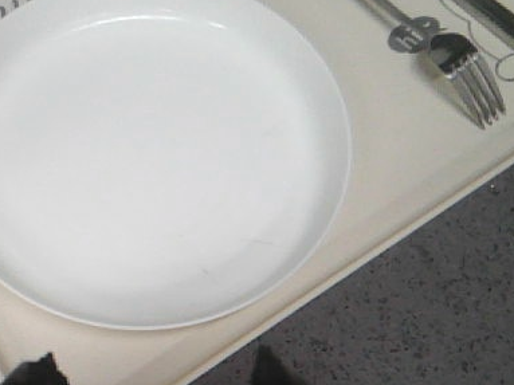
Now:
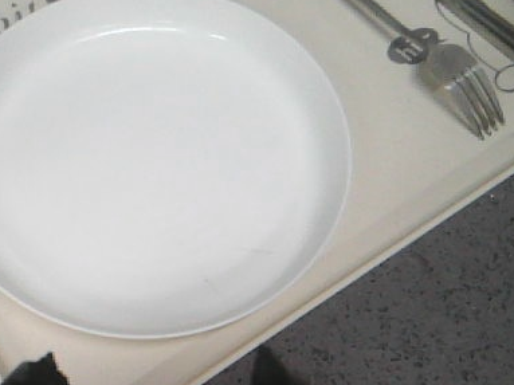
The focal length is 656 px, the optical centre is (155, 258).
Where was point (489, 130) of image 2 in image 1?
[489, 120]
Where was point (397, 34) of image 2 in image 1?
[398, 23]
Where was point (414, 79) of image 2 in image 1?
[414, 69]
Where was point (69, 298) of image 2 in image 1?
[67, 289]
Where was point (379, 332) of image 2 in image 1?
[378, 322]
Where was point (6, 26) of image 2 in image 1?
[2, 14]
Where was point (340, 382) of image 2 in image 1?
[339, 373]
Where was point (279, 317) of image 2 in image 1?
[278, 308]
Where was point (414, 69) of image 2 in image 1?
[414, 58]
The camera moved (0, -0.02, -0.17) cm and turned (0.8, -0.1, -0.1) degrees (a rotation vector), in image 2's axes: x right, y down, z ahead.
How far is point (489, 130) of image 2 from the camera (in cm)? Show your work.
Match in image 1: (489, 120)
Lens distortion: small
Corrected for the turn = (489, 120) rotated by (-0.8, 0.1, 0.1) degrees = (490, 130)
Disparity in x = 490 − 489 = 1 px, too small to triangulate
Estimated depth ≈ 32.0 cm
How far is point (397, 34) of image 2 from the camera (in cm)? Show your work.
Match in image 1: (398, 23)
Lens distortion: small
Corrected for the turn = (398, 23) rotated by (-0.8, 0.1, 0.1) degrees = (399, 34)
Disparity in x = 399 − 397 = 2 px, too small to triangulate
Estimated depth ≈ 34.6 cm
